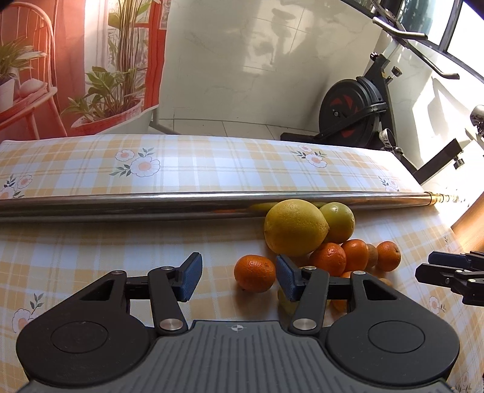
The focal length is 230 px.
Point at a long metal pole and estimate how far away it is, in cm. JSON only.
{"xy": [162, 206], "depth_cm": 19.9}
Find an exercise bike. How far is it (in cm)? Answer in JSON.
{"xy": [355, 112], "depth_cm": 95.4}
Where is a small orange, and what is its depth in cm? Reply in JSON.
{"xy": [254, 272], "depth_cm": 17.0}
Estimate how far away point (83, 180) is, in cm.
22.3
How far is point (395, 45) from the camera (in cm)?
66.1
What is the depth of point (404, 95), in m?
0.901
